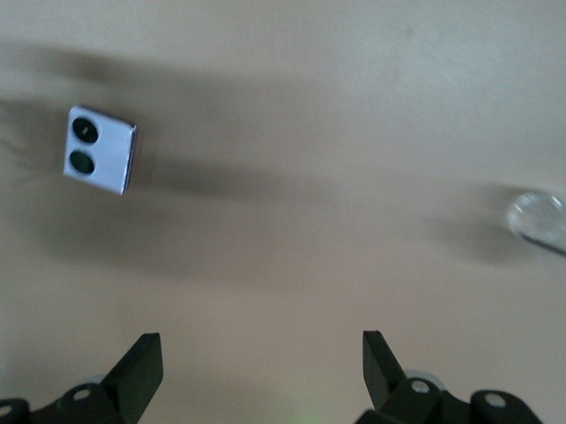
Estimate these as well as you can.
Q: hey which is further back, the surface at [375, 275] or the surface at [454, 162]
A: The surface at [375, 275].
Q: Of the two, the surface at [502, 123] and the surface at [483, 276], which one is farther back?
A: The surface at [483, 276].
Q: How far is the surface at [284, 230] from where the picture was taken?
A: Approximately 17.1 in.
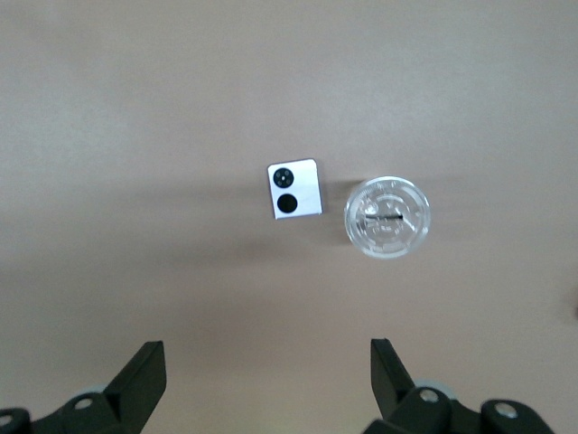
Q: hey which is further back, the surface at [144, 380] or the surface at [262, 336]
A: The surface at [262, 336].
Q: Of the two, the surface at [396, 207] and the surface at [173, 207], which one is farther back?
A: The surface at [173, 207].
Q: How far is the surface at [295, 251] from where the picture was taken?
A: Approximately 22.5 in.
